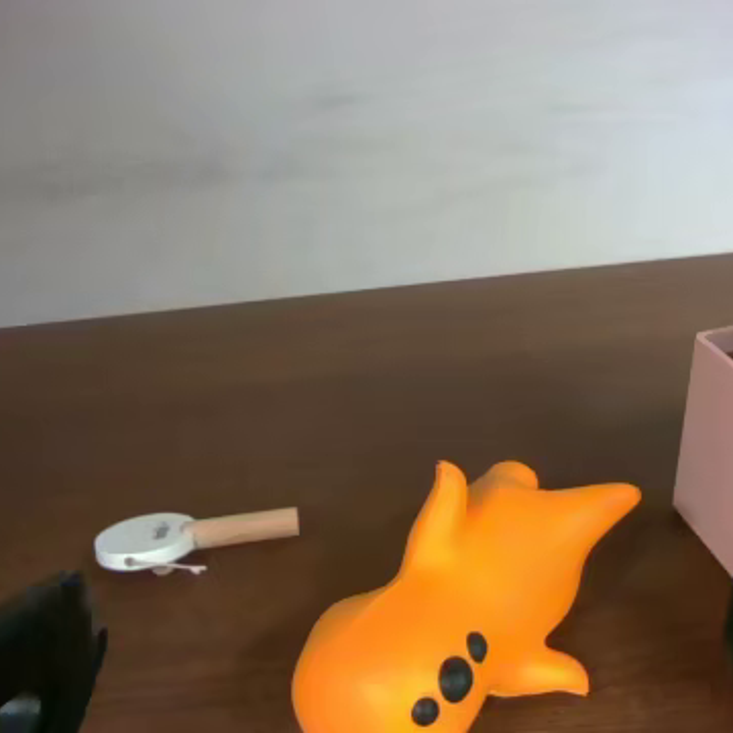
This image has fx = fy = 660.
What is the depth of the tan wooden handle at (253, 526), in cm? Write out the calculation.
Real span ≈ 5.3 cm
Opposite edges: (193, 535), (298, 521)
Span in pixels = √((298 - 193)² + (535 - 521)²) = 106 px
Distance from the camera = focal length × real span / span in pixels = 660 × 5.3 / 106 = 33.0 cm
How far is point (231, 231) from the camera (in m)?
0.59
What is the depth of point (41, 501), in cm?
39.5
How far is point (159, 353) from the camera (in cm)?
55.0
